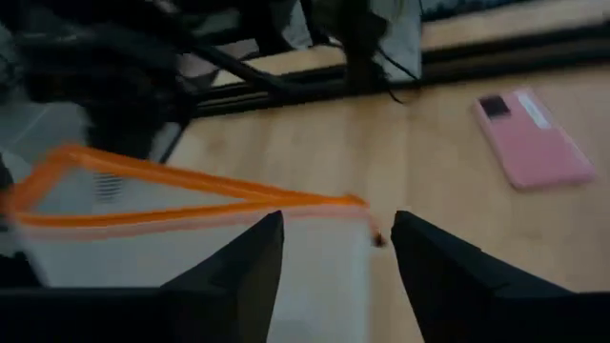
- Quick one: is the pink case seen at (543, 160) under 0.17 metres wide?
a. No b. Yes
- b.
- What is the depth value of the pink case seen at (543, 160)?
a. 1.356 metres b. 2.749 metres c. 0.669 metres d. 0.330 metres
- d.
